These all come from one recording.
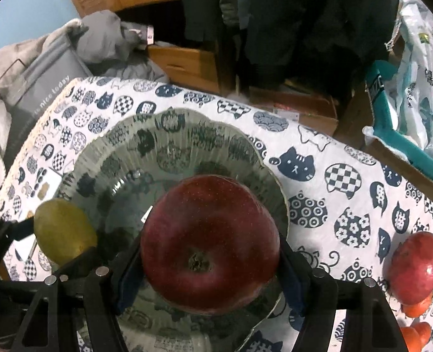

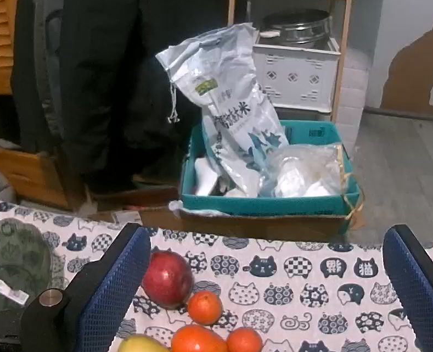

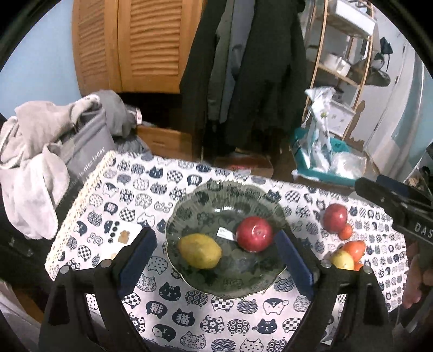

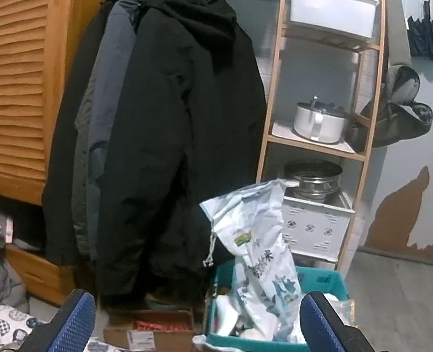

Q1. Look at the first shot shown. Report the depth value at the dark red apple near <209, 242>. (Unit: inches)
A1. 2.9 inches

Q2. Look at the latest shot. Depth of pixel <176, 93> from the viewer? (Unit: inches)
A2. 25.7 inches

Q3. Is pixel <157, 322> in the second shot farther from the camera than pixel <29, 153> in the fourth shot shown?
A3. no

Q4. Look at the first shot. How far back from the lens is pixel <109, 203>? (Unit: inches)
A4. 8.3 inches

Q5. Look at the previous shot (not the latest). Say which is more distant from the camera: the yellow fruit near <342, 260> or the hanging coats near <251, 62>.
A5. the hanging coats

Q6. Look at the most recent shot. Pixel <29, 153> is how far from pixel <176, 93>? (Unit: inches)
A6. 18.9 inches

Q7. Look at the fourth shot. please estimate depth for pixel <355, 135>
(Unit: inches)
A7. 35.6 inches

